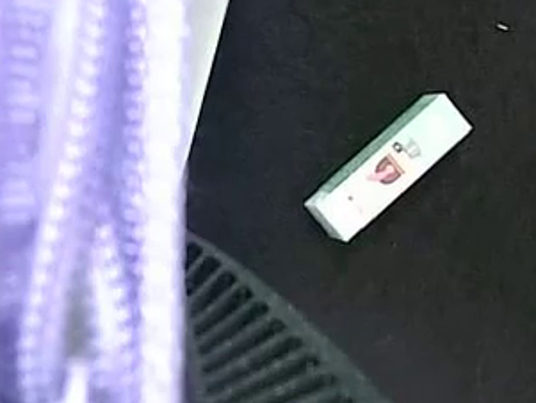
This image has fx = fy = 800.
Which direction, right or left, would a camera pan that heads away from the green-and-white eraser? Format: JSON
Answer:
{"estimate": "left"}
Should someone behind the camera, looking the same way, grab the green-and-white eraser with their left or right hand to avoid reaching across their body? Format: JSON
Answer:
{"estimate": "right"}
